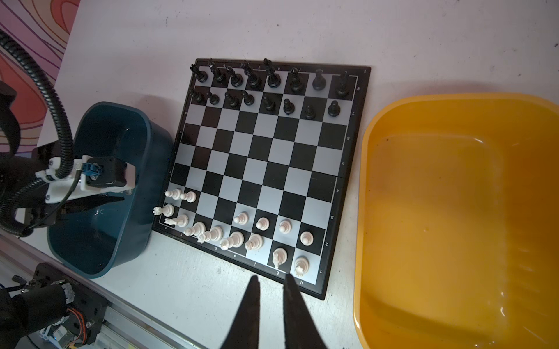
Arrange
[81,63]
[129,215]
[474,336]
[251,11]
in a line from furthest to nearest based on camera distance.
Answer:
[81,63] → [251,11] → [129,215] → [474,336]

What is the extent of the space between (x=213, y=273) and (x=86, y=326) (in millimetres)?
256

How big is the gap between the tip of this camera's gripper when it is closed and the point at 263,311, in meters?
0.22

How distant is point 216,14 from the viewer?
0.36 metres

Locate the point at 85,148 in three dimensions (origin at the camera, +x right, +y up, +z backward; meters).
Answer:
(-0.325, 0.042, -0.349)

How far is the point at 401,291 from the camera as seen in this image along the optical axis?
226mm

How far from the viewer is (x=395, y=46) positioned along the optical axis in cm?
26.6

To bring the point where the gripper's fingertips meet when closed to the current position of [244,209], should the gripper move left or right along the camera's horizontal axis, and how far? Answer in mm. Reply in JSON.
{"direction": "left", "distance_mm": 34}

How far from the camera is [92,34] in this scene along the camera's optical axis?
1.547 feet

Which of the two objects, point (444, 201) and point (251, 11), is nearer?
point (444, 201)

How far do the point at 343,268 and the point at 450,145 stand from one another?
0.19 metres

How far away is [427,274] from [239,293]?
0.24m

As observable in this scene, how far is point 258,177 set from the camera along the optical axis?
280mm

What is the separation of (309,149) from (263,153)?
0.212ft

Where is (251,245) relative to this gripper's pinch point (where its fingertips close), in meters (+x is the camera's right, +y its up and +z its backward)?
(-0.020, -0.032, -0.147)

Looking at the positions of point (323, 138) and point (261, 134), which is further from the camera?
point (261, 134)

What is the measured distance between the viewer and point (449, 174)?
0.747ft

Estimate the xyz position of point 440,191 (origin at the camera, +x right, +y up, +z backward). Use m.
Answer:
(0.200, -0.020, -0.228)

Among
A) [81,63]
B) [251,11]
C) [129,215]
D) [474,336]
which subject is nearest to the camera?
[474,336]

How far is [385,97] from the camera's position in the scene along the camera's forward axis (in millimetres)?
261

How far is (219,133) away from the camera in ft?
1.02

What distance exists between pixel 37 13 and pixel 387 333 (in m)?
0.92

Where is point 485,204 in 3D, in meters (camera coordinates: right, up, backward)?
(0.238, -0.032, -0.215)

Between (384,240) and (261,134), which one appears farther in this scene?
(261,134)

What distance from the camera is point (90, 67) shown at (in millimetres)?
456

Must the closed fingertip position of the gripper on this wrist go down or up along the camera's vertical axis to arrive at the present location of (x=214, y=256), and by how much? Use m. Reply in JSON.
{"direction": "down", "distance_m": 0.062}

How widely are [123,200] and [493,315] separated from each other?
53.7cm
